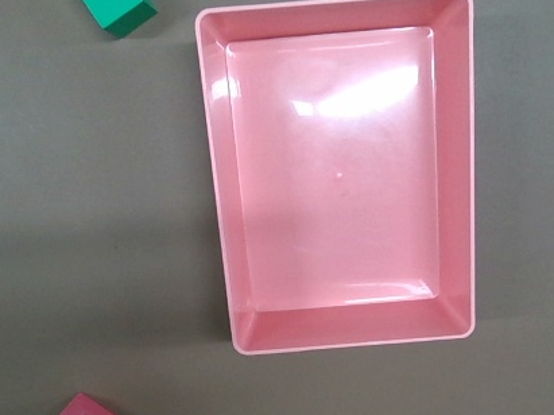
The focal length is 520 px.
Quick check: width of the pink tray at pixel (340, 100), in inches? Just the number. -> 9.5
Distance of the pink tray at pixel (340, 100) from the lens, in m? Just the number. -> 0.553
